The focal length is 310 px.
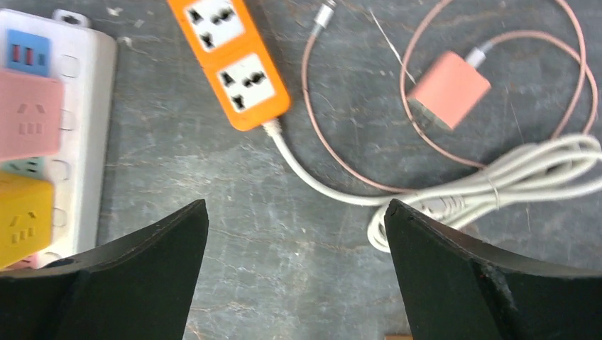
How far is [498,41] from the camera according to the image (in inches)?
9.48

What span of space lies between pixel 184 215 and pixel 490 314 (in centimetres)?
10.2

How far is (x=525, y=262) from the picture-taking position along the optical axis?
7.5 centimetres

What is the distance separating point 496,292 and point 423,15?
0.24m

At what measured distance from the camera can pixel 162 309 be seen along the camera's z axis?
0.10 metres

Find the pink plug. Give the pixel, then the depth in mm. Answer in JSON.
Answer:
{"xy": [28, 113], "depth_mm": 211}

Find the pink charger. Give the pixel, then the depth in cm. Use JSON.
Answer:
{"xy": [449, 88], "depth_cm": 22.5}

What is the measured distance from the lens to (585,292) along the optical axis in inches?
1.84

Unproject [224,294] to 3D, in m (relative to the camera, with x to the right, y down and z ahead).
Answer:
(-0.072, 0.120, 0.296)

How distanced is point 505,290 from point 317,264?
0.762ft

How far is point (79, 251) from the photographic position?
0.27 metres

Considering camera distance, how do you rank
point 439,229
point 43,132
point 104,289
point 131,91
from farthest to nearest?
point 131,91
point 43,132
point 439,229
point 104,289

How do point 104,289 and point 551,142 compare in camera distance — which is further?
point 551,142

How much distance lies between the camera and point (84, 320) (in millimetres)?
64

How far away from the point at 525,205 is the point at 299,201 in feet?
0.65

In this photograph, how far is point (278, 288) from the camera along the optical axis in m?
0.29

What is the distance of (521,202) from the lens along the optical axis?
10.42 inches

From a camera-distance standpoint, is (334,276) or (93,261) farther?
(334,276)

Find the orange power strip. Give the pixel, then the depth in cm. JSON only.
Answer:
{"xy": [231, 53], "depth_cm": 22.4}

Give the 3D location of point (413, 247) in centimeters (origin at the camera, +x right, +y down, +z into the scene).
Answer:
(4.2, 2.8, 11.3)
